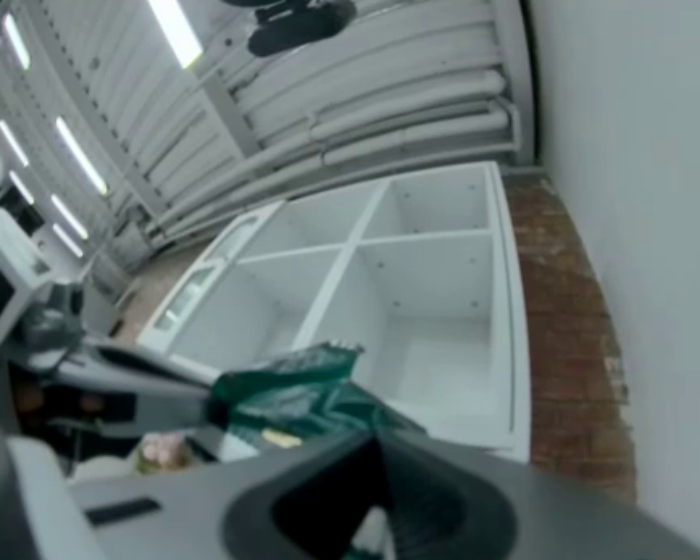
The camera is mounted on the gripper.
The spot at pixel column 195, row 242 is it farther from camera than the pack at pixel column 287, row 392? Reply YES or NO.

YES

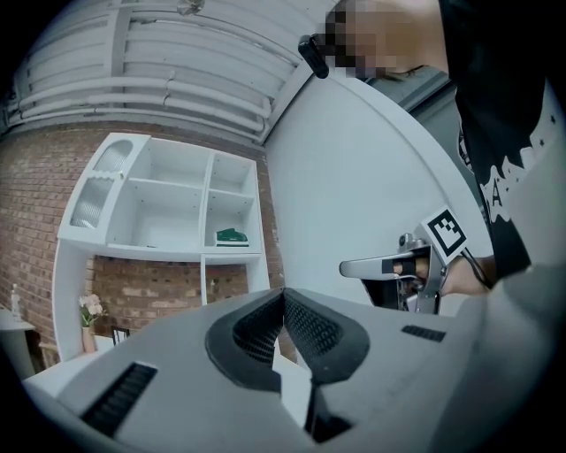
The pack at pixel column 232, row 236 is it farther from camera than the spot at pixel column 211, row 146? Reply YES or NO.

NO

